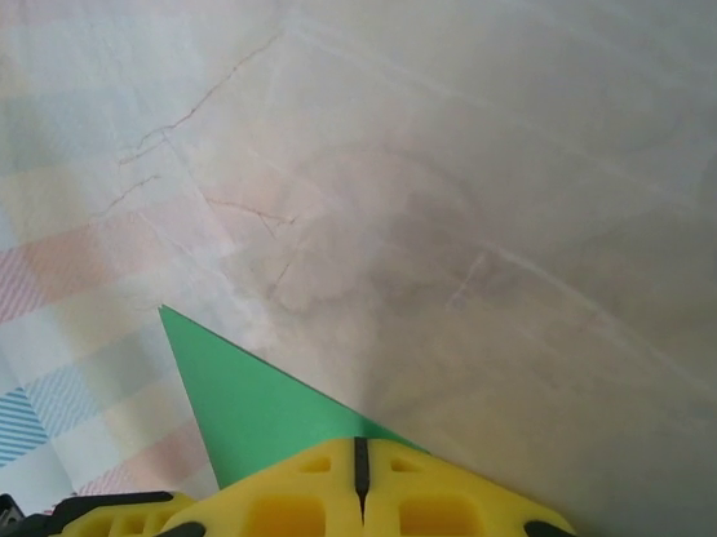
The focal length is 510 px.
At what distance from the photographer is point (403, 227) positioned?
0.067m

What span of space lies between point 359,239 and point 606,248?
3.5cm

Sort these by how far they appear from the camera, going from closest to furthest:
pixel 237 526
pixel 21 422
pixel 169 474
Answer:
1. pixel 237 526
2. pixel 169 474
3. pixel 21 422

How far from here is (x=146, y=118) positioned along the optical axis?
106mm

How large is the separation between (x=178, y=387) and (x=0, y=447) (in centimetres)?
65.5

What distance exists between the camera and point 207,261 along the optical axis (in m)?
0.112

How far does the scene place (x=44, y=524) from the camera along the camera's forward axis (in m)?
0.167

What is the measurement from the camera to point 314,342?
0.309 feet

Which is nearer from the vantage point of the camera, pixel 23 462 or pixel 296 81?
pixel 296 81

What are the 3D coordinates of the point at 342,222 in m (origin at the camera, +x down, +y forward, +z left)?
(-0.007, 0.075, 0.002)

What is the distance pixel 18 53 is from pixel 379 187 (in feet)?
0.457

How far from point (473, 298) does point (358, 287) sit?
0.82 inches

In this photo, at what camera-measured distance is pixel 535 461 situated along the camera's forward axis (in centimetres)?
6.7

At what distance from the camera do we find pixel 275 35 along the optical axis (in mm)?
70

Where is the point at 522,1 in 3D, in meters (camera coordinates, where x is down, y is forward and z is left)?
(-0.024, 0.046, -0.015)

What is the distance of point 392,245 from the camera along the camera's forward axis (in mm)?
70

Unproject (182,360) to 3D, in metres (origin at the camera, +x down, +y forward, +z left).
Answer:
(0.027, 0.149, 0.052)

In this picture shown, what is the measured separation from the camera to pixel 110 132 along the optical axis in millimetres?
122

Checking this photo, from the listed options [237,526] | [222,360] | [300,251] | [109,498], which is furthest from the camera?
[109,498]

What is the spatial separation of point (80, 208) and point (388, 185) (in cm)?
13.5

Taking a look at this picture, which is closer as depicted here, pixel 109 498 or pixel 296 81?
pixel 296 81

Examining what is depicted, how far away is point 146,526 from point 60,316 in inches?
5.52
